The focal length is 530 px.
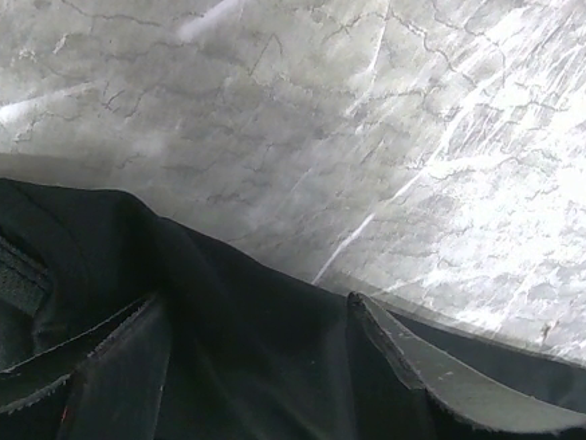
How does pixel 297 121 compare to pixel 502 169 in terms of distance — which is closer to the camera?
pixel 297 121

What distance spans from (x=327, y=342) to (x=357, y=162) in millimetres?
64

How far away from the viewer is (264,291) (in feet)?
0.528

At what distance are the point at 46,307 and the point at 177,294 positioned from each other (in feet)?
0.114

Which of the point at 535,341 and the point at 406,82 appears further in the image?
the point at 535,341

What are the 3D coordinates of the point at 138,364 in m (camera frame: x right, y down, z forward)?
(-0.035, 0.032, 0.115)

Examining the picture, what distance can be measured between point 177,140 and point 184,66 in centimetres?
1.8

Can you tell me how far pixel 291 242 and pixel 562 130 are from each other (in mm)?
98

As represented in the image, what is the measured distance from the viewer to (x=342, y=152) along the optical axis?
5.87 inches

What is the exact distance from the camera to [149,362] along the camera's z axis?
12.5 cm

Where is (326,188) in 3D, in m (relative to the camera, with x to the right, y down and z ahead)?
(0.010, -0.009, 0.153)

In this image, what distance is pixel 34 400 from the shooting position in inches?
2.74

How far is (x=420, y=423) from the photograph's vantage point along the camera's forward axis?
73 millimetres

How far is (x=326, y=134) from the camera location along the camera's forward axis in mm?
144

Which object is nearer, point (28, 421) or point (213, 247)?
point (28, 421)

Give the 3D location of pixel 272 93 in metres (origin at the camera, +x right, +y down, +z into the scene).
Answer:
(-0.005, -0.032, 0.133)

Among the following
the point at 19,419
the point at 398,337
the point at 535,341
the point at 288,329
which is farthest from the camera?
the point at 535,341

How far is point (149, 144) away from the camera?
0.419ft

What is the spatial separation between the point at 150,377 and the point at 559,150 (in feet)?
0.490

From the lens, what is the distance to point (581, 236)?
0.208 metres

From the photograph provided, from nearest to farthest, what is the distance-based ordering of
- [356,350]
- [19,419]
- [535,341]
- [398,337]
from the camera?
[19,419] < [398,337] < [356,350] < [535,341]

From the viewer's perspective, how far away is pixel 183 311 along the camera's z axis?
0.499 ft

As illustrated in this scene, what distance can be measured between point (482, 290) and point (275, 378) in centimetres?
8.7
